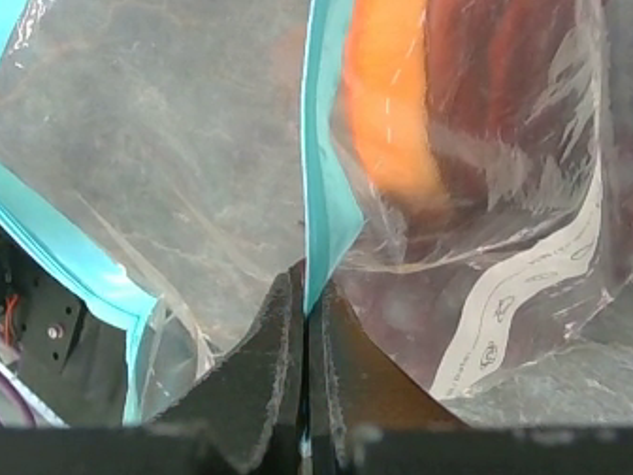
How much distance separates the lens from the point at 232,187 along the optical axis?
0.454 metres

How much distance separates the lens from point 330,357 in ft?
0.330

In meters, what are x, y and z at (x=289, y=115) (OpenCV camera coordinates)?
(-0.016, -0.071, 0.427)

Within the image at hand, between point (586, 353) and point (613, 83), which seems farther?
point (586, 353)

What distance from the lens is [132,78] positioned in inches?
18.87

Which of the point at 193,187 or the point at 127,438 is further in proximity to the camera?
the point at 193,187

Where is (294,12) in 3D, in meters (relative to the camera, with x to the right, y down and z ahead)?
(-0.012, -0.129, 0.416)

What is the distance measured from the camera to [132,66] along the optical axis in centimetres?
47.8

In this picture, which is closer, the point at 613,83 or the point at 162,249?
the point at 613,83

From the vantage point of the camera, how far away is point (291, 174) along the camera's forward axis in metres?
0.431

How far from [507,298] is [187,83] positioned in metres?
0.304

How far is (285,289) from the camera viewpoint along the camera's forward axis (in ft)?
0.440

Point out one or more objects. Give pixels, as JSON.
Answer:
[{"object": "orange-and-maroon papaya slice", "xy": [407, 19]}]

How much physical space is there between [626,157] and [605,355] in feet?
0.308

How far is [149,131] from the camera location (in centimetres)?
47.8

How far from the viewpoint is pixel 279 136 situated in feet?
1.418

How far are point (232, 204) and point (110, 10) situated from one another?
0.157 meters

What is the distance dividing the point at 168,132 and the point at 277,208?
95 mm
